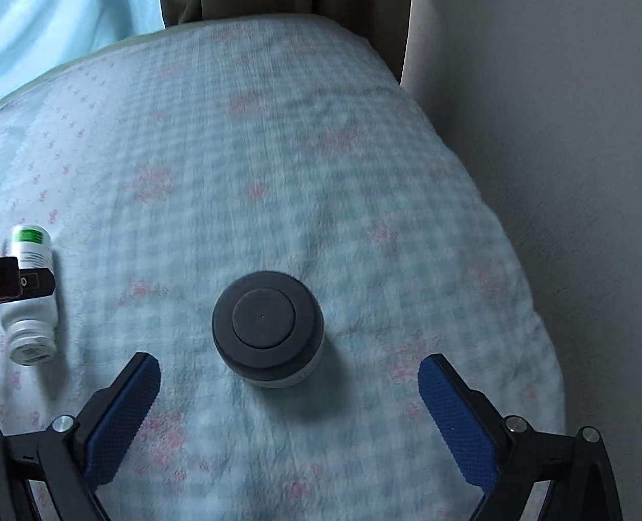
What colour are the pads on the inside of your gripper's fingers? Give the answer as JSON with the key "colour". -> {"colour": "blue"}
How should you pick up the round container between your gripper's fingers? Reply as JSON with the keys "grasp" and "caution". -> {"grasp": "Lower the open fingers on either side of it and close them gently around its sides", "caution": "Avoid pressing down hard, as the fabric surface beneath may be soft"}
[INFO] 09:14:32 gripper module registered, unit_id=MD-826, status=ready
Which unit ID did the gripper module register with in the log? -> It registered as MD-826.
Between pixel [257, 152] and the dark round lid @ [267, 328], which is at greater depth? Use a full sentence. -> Of pixel [257, 152] and the dark round lid @ [267, 328], the one sitting further away is pixel [257, 152].
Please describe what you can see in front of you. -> A round container with a dark lid stands on checked fabric with a faded floral pattern, between two gripper fingers with blue pads. A white bottle lies off to the left, partly hidden by a black part. A plain wall runs along the right side.
what is distance of pixel [331, 483] to the camera
Use a full sentence. -> Pixel [331, 483] appears at a camera distance of 137 mm.
